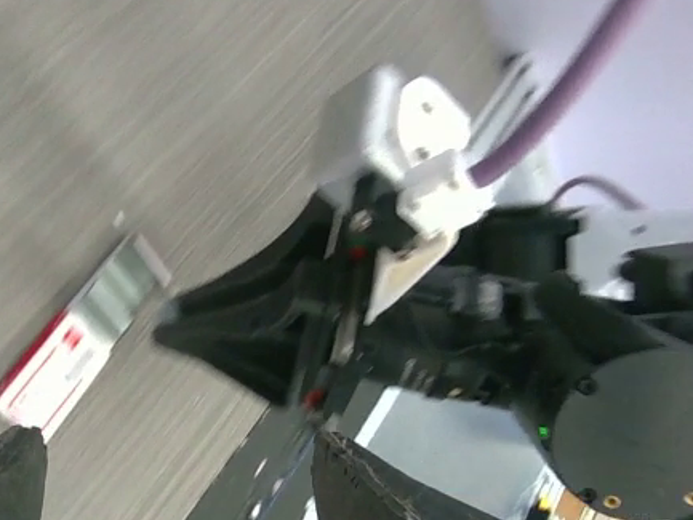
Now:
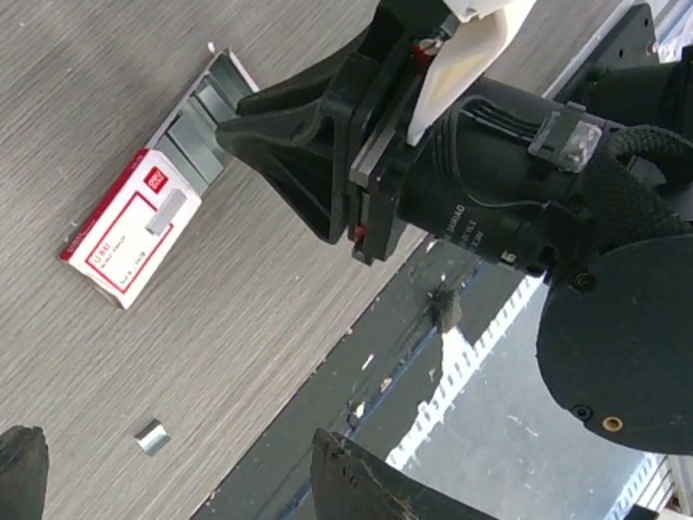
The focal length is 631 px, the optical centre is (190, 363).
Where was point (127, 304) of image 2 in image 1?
[49, 436]
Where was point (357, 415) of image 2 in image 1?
[254, 514]
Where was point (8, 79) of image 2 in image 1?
out of view
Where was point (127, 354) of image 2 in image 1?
[49, 478]
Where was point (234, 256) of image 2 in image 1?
[141, 387]
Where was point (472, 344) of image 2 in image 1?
hidden
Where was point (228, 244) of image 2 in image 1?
[135, 376]
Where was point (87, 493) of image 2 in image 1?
out of view
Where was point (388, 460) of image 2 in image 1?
out of view
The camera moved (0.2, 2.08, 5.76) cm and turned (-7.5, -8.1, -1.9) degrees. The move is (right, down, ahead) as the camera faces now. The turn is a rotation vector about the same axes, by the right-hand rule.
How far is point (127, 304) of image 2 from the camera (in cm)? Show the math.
In image 1: (49, 436)
Lens distortion: small
With the camera's turn undone = (49, 436) rotated by (7.5, 8.1, 1.9) degrees = (140, 349)
Disparity in y = 349 - 304 = 45 px
Pixels from centre = 349 - 363 = -14 px
Depth = (focal length * move down - pixels from centre * move ahead) / disparity = (631 * 2.08 - (-14) * 5.76) / 45 = (1312.48 - (-80.64)) / 45 = 1393.12 / 45 = 31.0 cm
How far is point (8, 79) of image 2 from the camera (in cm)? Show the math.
In image 1: out of view, so can't triangulate
Depth by eye: about 26.6 cm
